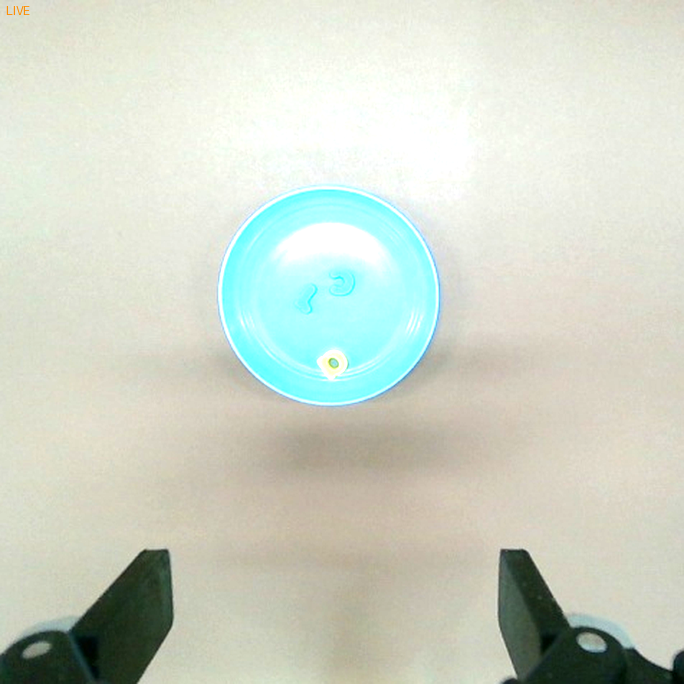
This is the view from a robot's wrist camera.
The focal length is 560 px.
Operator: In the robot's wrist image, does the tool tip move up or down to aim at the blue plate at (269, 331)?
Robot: Up
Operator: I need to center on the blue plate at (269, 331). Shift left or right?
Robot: Left
